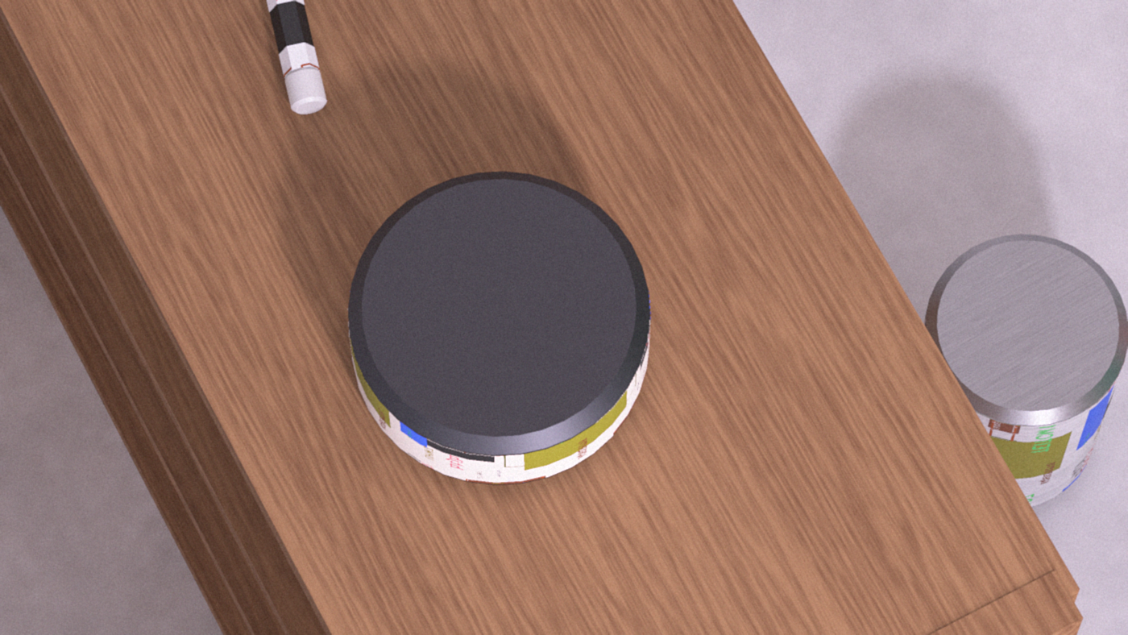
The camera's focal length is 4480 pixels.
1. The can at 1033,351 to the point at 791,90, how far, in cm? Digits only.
20
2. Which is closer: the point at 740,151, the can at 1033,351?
point at 740,151
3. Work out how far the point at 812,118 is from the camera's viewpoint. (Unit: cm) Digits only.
177
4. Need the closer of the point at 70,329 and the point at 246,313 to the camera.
point at 246,313
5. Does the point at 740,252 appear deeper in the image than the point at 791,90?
nope
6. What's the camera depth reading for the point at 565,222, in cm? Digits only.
126
